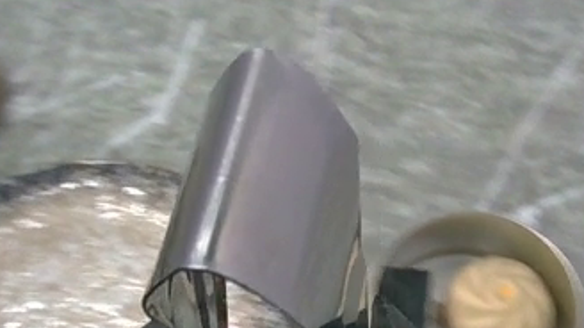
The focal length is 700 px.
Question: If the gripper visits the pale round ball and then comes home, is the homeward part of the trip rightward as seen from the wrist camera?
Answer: no

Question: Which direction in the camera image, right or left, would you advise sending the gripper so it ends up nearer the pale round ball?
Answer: right

